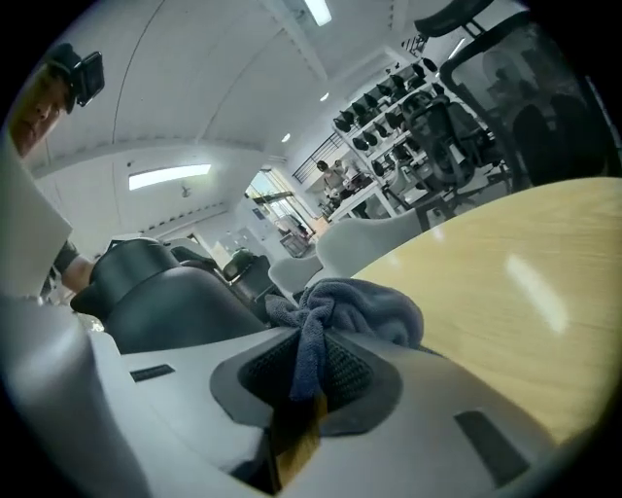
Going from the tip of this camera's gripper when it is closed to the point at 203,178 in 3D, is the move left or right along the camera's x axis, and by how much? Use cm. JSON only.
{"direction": "left", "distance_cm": 207.9}

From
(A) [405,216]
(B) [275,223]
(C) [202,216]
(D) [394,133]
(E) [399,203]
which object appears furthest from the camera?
(B) [275,223]

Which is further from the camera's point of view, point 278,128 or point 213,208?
point 213,208

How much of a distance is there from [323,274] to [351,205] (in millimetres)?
759

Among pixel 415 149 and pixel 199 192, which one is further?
pixel 199 192

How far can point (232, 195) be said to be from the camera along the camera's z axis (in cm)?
355.1

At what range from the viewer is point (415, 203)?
6.473 feet

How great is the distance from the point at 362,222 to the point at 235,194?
393.4 cm

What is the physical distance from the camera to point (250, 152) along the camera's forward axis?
2449 mm

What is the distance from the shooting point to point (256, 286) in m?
1.267

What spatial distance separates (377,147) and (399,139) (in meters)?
0.349

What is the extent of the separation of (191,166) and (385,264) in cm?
248.7

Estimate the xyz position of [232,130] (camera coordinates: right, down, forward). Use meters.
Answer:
(-1.308, -2.035, 1.852)

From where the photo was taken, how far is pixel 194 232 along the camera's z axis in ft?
9.424

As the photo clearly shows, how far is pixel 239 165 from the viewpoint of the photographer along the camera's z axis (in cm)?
281.3

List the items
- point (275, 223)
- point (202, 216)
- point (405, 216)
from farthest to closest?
point (275, 223) → point (202, 216) → point (405, 216)

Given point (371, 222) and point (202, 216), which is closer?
point (371, 222)

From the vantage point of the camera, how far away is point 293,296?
2.389ft

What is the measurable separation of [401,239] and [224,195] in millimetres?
4062

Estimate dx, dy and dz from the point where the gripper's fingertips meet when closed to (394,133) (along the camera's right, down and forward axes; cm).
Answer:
(121.0, -178.1, 150.4)

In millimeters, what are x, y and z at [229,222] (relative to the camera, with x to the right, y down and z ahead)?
(-2229, -835, 3675)

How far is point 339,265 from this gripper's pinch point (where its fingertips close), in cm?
44.9

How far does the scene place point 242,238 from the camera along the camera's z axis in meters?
3.203

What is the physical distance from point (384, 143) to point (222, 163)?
289.0cm

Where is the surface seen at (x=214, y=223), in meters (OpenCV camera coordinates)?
(-2.470, -0.753, 3.307)

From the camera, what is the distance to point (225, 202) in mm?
3701
